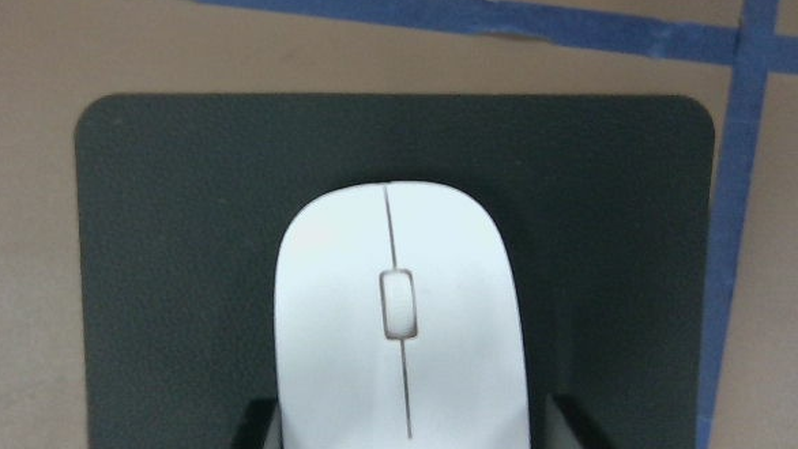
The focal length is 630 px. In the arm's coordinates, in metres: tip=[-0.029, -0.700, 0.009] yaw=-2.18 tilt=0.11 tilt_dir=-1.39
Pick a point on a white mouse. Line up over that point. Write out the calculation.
White mouse: at (396, 279)
Going straight down, the gripper lands at: (411, 426)
Error right in the image ≈ -0.004 m
Error up in the image ≈ 0.039 m
Image right, in the arm's axes = (cos(yaw), sin(yaw)) = (cos(-2.18), sin(-2.18)) = (-0.572, -0.820)
Image up, in the arm's axes = (-sin(yaw), cos(yaw)) = (0.820, -0.572)
Move = error right * image right + error up * image up = -0.004 * (-0.572, -0.820) + 0.039 * (0.820, -0.572) = (0.034, -0.019) m
Goal = tip + move = (-0.029, -0.700) + (0.034, -0.019) = (0.005, -0.719) m
Length of the move = sqrt(0.034^2 + (-0.019)^2) = 0.039 m
Lined up before moving (within 0.02 m)? 0.039 >= 0.02, so no
